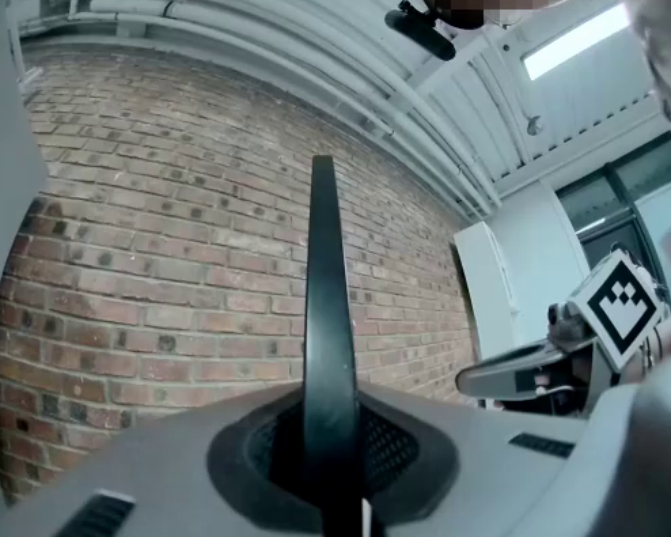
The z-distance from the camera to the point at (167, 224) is 0.44m.
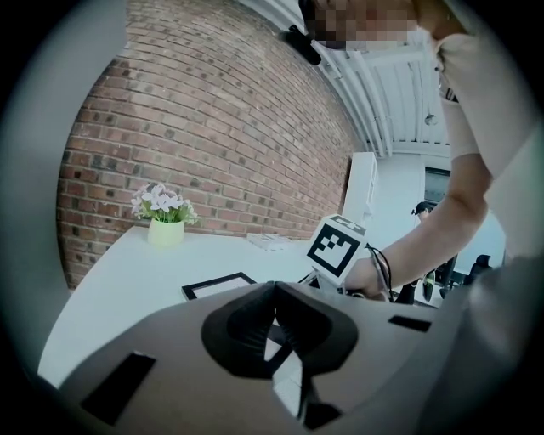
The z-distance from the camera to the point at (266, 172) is 0.74m.
